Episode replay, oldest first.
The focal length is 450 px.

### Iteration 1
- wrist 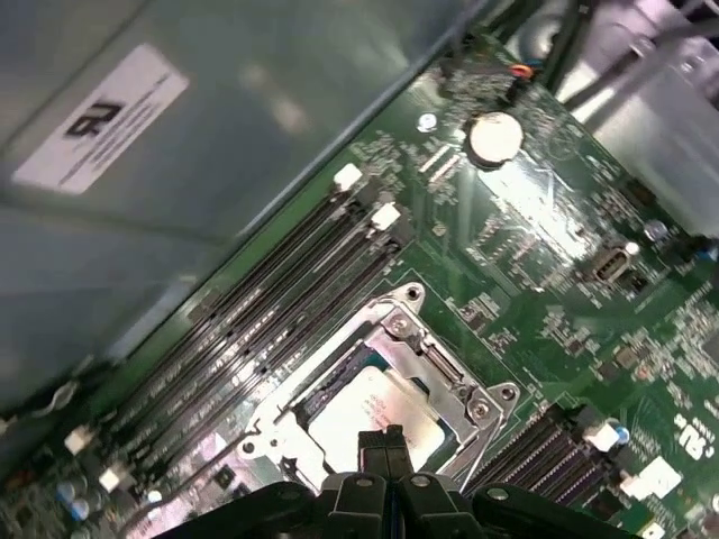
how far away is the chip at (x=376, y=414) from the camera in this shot 17.5 cm.
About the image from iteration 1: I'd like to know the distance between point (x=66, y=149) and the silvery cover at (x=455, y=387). 15.1 cm.

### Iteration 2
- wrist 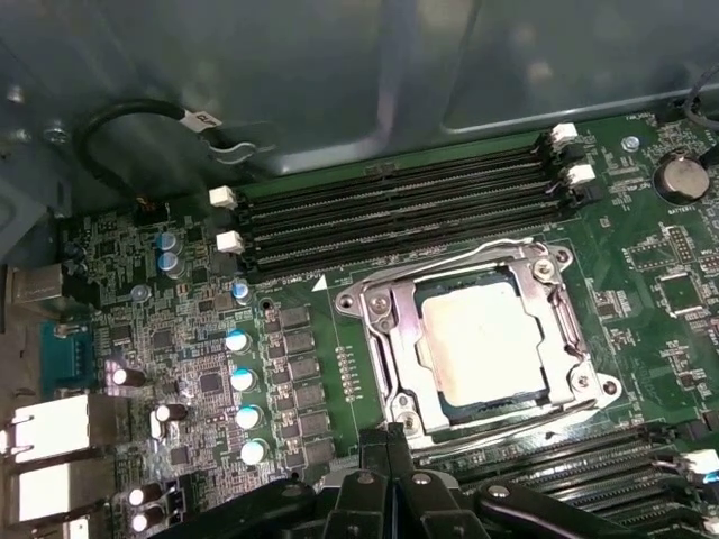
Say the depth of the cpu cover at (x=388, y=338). 17.4 cm.
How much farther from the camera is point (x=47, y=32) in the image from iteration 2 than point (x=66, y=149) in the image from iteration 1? 4.1 cm.
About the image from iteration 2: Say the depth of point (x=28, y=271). 15.8 cm.
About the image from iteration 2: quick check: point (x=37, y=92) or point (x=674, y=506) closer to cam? Point (x=37, y=92).
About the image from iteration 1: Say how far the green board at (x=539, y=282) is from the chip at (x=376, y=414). 8.4 cm.
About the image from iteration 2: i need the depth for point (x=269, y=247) 18.6 cm.
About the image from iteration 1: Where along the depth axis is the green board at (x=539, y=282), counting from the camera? 18.0 cm.
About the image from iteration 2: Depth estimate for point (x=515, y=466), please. 16.3 cm.
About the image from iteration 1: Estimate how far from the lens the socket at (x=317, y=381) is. 18.2 cm.
